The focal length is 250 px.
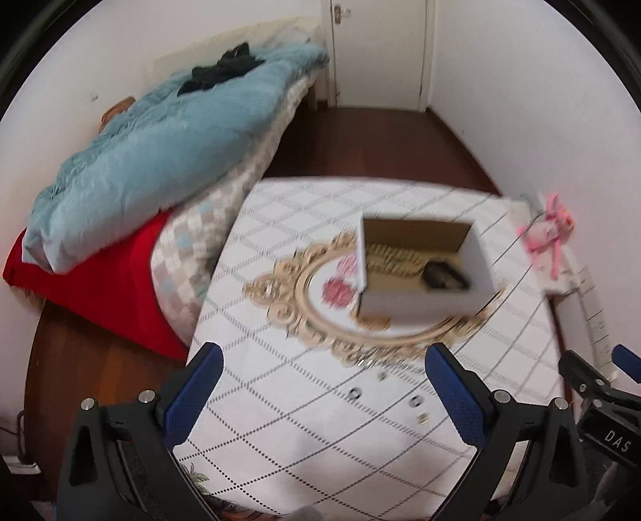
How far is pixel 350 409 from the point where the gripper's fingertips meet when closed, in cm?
17.0

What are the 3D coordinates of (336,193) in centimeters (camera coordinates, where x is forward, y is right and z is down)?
(45.4, 2.7, -15.1)

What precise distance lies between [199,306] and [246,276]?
0.101 metres

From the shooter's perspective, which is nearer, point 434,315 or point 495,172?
point 434,315

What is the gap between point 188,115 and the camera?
1.373 feet

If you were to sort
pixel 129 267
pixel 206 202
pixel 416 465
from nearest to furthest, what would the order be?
pixel 416 465 < pixel 129 267 < pixel 206 202

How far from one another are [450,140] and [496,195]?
29.17 inches

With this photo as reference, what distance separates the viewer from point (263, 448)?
0.728 feet

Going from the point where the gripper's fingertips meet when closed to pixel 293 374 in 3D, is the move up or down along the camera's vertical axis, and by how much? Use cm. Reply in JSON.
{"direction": "down", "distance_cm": 8.7}

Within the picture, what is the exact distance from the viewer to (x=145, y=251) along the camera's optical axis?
33.4cm

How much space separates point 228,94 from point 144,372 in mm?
967

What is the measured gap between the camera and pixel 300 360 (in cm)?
28.3

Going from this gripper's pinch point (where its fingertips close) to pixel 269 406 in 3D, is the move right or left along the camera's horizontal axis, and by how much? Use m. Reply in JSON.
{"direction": "left", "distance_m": 0.061}

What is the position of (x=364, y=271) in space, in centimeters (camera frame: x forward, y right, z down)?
(26.6, 4.6, -0.1)

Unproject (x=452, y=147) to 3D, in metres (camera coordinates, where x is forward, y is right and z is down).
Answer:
(1.437, 0.943, -0.907)

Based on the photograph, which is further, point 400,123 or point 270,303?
point 400,123

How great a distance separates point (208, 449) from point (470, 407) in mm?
296

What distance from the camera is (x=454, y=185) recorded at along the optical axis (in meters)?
1.171

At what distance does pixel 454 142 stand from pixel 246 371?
189.9cm

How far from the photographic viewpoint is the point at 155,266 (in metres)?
0.340

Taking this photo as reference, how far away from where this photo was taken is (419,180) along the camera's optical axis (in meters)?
1.193

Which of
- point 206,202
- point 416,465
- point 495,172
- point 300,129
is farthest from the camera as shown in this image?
point 300,129

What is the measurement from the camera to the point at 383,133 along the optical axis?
1.532m

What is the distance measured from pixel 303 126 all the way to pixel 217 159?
1518 mm

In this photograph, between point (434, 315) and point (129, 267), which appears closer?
point (434, 315)

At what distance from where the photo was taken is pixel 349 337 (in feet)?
0.974

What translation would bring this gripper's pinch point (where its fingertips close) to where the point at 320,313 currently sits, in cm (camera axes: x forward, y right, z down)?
(18.7, -0.3, 1.9)
